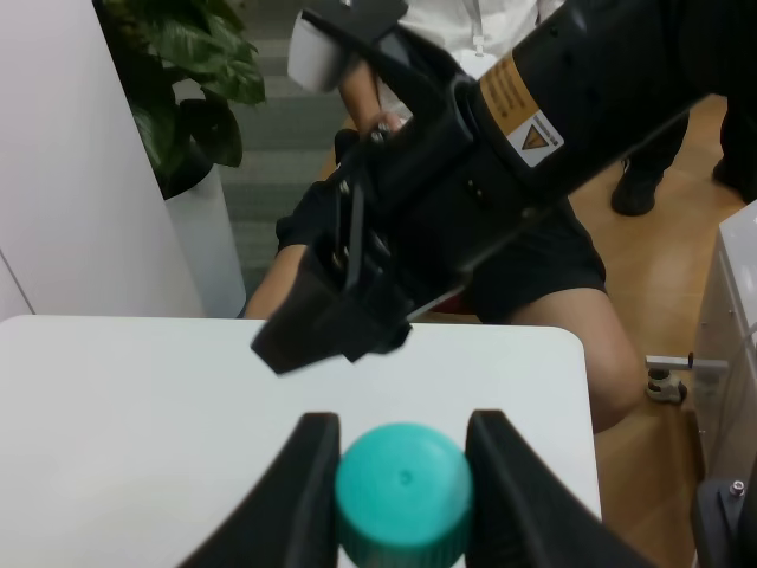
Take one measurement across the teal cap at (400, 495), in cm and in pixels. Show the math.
Physical size ≈ 2.0 cm
Edge pixels: (336, 495), (472, 495)
Apparent size = 472 - 336 = 136 px
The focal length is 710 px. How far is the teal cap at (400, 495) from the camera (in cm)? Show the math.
Depth = focal length · physical size / apparent size = 710 · 2.0 / 136 = 10.4 cm
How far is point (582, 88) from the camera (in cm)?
24.1
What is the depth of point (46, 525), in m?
0.522
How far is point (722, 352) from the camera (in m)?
1.324
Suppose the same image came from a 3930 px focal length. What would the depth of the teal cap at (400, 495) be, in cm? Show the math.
Depth = focal length · physical size / apparent size = 3930 · 2.0 / 136 = 57.8 cm
